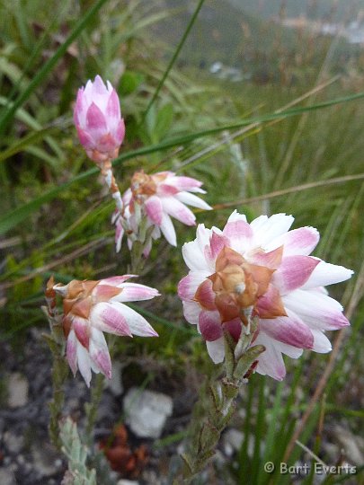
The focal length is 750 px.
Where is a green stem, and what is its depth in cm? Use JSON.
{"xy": [219, 403], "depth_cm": 16.0}
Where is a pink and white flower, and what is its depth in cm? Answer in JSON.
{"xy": [261, 288], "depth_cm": 15.0}
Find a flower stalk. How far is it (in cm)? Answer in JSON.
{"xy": [57, 363], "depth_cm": 18.8}
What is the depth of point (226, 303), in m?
0.149
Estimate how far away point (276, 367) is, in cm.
15.9
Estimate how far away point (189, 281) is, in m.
0.158
